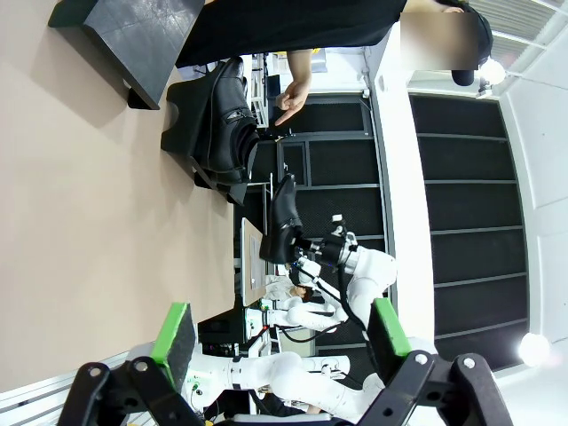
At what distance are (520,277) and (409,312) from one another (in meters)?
1.919

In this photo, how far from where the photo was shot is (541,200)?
11.367 ft

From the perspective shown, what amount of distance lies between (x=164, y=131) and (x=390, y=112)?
4571 millimetres

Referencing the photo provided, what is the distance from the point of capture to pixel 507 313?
12.465 ft

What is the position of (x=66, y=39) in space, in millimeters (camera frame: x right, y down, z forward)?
(-264, -217, 283)

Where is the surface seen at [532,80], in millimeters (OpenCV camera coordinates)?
(3467, -1919, 3218)

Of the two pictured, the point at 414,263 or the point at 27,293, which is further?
the point at 414,263

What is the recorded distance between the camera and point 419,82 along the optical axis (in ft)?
14.934

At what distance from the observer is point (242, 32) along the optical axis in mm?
767

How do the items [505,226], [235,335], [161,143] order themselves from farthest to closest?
[505,226] > [235,335] > [161,143]

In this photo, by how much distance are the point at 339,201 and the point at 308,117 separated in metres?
1.508

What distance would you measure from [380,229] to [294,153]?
1800 millimetres

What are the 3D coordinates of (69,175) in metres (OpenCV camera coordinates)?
(-0.255, -0.051, 0.323)

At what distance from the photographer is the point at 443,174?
4.325m

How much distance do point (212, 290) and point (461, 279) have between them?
13.684ft

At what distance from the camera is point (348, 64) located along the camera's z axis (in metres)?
5.131

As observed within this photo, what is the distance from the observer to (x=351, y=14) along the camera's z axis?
0.723 meters

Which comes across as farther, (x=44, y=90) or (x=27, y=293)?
(x=44, y=90)

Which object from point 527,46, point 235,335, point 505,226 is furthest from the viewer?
point 505,226

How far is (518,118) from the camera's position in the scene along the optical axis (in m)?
3.855

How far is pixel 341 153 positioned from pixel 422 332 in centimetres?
292.3

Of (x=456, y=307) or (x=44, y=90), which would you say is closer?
(x=44, y=90)

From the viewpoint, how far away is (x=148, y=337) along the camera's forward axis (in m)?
0.506
